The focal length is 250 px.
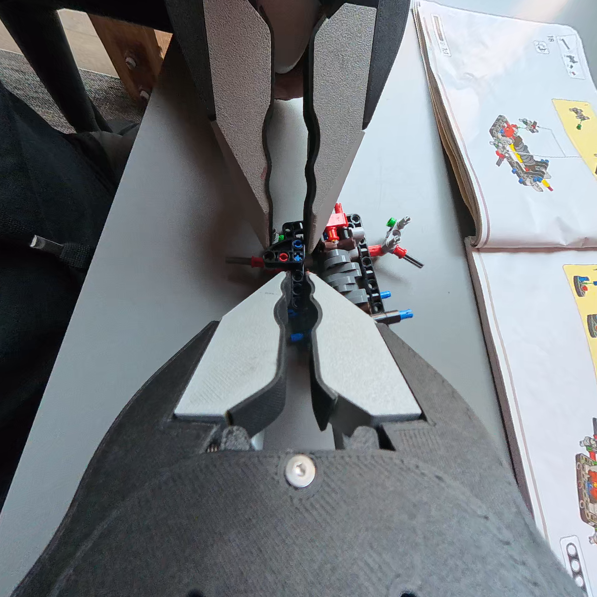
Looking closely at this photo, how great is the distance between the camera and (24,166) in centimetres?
15.0

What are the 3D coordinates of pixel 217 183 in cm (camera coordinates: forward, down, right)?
(17.9, -8.2, -5.8)

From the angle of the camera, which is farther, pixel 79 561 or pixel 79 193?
pixel 79 193

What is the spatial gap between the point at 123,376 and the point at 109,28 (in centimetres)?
109.6

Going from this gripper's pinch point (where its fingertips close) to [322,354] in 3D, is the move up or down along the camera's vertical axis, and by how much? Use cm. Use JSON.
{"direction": "down", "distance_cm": 3.2}

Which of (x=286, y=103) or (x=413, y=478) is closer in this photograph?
(x=413, y=478)

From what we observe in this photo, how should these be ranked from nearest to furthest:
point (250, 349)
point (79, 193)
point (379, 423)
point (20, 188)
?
point (379, 423), point (250, 349), point (20, 188), point (79, 193)

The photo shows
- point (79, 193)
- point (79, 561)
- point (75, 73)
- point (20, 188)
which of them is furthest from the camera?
point (75, 73)

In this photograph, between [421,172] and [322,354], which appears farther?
[421,172]

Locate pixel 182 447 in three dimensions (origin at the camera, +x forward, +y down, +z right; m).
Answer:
(0.057, 0.034, -0.026)

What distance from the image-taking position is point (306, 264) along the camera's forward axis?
166 millimetres

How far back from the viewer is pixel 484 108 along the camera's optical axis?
22.4 cm

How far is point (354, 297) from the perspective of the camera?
5.69 inches

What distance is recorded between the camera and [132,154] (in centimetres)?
17.4

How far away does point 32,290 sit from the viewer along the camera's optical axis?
154 millimetres

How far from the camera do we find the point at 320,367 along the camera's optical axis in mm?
77

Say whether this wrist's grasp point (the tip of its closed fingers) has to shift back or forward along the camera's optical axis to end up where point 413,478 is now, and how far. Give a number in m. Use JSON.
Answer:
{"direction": "back", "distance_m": 0.104}

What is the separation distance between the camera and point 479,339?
0.183 metres

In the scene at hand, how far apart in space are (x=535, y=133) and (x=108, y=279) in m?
0.368

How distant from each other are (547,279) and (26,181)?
0.367m

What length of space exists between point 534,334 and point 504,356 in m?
0.034

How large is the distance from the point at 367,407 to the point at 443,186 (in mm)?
213

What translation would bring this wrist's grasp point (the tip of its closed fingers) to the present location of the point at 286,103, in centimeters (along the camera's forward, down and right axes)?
(5.0, -14.4, -0.9)

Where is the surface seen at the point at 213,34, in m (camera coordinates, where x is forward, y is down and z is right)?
(0.096, -0.101, -0.033)

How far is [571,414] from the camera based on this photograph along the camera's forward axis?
0.175 m

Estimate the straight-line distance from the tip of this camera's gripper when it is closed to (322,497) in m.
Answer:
0.118

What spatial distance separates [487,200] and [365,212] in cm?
9.3
